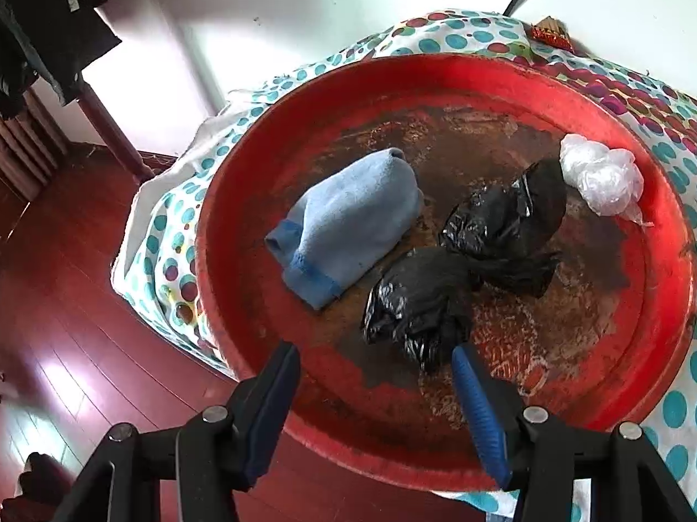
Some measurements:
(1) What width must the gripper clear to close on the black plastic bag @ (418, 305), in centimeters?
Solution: 4.9
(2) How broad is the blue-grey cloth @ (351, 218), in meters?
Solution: 0.058
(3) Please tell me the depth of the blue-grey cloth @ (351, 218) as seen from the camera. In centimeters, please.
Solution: 18.6
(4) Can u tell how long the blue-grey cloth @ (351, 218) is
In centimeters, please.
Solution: 9.7
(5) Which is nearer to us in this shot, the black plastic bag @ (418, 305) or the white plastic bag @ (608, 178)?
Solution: black plastic bag
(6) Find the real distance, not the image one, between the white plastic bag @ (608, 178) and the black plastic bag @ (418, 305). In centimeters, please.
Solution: 15.6
